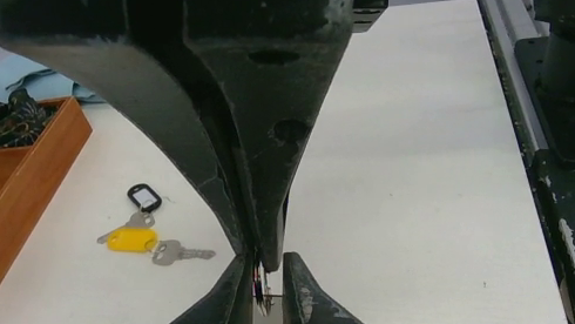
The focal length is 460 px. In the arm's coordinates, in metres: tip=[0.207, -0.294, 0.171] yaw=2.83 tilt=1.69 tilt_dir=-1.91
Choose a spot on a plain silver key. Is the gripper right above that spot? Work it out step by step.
Plain silver key: at (180, 255)
Going straight down, the gripper lands at: (267, 261)
Error right in the picture ≈ -0.110 m
Error up in the picture ≈ 0.148 m
Picture right, in the arm's axes = (cos(yaw), sin(yaw)) = (cos(2.83), sin(2.83)) = (-0.952, 0.307)
Picture up, in the arm's axes = (-sin(yaw), cos(yaw)) = (-0.307, -0.952)
Move = error right · picture right + error up · picture up = -0.110 · (-0.952, 0.307) + 0.148 · (-0.307, -0.952) = (0.059, -0.175) m
Target = tip + move = (0.207, -0.294) + (0.059, -0.175) = (0.266, -0.469) m
Length of the move = √(0.059² + (-0.175)²) = 0.185 m
Lined up (within 0.02 m)? 0.185 ≥ 0.02, so no
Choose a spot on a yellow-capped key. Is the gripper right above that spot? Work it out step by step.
Yellow-capped key: at (133, 240)
Going straight down, the gripper lands at: (267, 261)
Error right in the picture ≈ -0.153 m
Error up in the picture ≈ 0.169 m
Picture right, in the arm's axes = (cos(yaw), sin(yaw)) = (cos(2.83), sin(2.83)) = (-0.952, 0.307)
Picture up, in the arm's axes = (-sin(yaw), cos(yaw)) = (-0.307, -0.952)
Move = error right · picture right + error up · picture up = -0.153 · (-0.952, 0.307) + 0.169 · (-0.307, -0.952) = (0.094, -0.208) m
Target = tip + move = (0.207, -0.294) + (0.094, -0.208) = (0.301, -0.502) m
Length of the move = √(0.094² + (-0.208)²) = 0.228 m
Lined up (within 0.02 m)? 0.228 ≥ 0.02, so no
